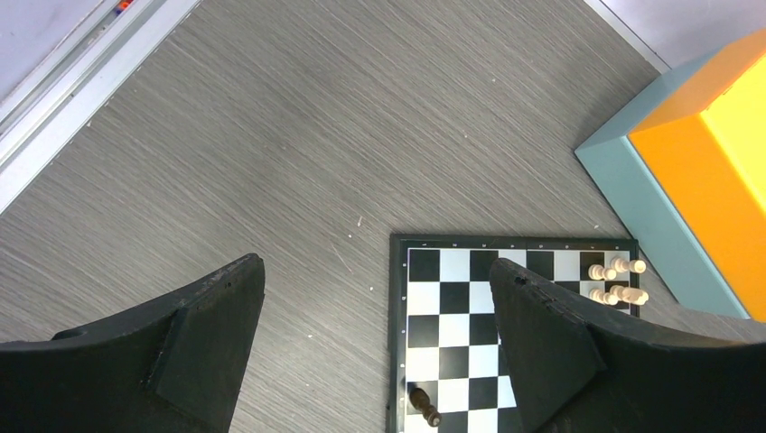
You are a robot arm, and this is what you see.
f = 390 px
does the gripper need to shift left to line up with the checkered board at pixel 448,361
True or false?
false
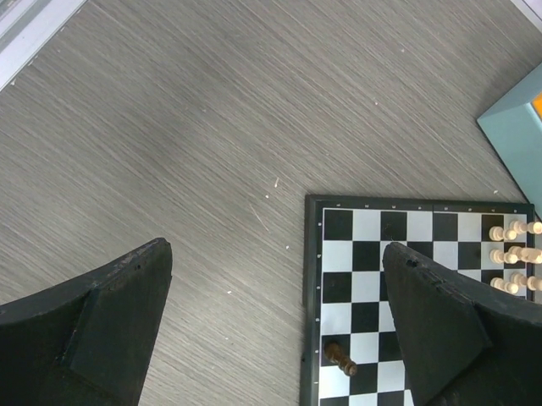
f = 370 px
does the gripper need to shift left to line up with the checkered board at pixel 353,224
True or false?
false
